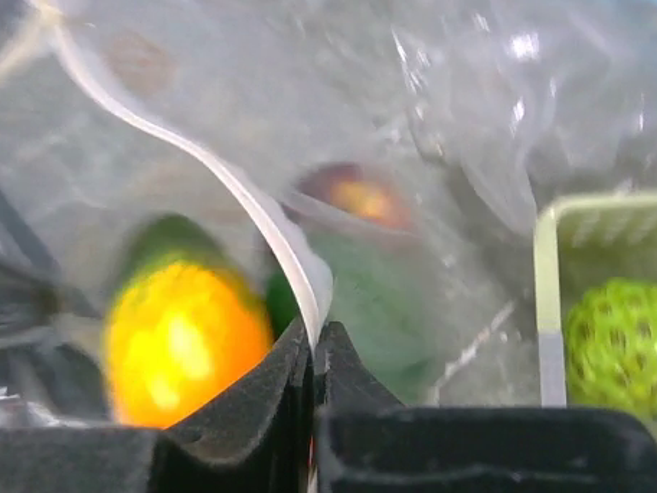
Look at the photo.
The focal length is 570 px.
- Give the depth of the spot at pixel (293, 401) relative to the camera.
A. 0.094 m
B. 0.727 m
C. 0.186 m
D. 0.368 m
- A. 0.094 m
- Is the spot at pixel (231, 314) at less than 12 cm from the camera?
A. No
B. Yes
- A. No
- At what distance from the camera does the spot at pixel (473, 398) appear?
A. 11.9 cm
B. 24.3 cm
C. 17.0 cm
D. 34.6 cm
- D. 34.6 cm
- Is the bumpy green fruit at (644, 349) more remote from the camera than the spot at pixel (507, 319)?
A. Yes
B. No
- B. No
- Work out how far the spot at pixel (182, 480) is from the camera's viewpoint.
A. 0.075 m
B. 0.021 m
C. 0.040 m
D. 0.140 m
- C. 0.040 m
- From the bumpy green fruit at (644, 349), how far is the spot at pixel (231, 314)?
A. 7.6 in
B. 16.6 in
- A. 7.6 in
